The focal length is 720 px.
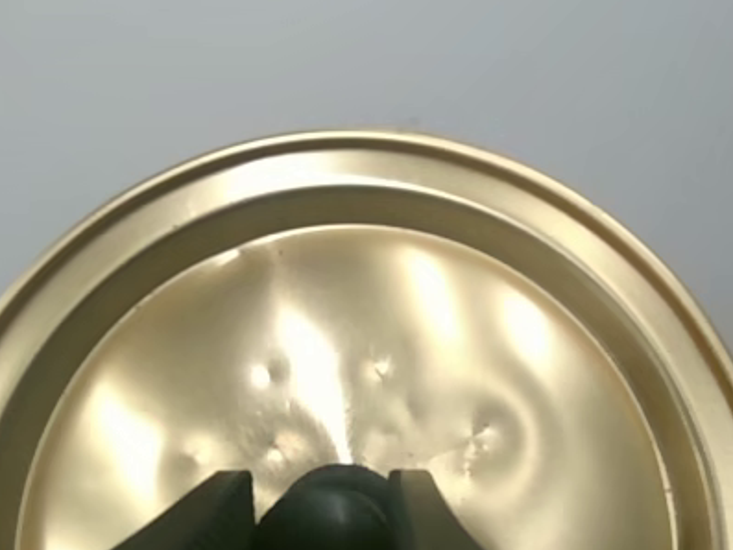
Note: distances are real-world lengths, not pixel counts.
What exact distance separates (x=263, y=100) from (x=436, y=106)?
7.6cm

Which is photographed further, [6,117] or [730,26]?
[730,26]

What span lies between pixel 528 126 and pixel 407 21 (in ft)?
0.24

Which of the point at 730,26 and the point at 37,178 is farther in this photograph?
the point at 730,26

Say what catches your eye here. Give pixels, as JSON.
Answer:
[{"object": "shiny gold metal lid", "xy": [414, 325]}]

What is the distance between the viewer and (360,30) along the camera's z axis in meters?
0.30

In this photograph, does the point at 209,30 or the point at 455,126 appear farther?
the point at 455,126

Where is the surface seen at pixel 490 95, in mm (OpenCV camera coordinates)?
(56, -81, 325)

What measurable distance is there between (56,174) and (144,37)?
0.07 meters

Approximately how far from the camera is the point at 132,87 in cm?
29.2

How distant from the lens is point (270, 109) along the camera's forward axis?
12.02 inches

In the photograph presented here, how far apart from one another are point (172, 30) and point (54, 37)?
1.71 inches

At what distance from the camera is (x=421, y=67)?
1.031ft

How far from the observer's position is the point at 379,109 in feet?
1.03

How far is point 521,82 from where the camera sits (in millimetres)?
326

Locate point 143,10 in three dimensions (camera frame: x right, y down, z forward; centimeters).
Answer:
(-8.6, -10.2, 28.5)

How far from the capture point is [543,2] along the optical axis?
31.8cm

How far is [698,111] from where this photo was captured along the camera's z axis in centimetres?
35.2
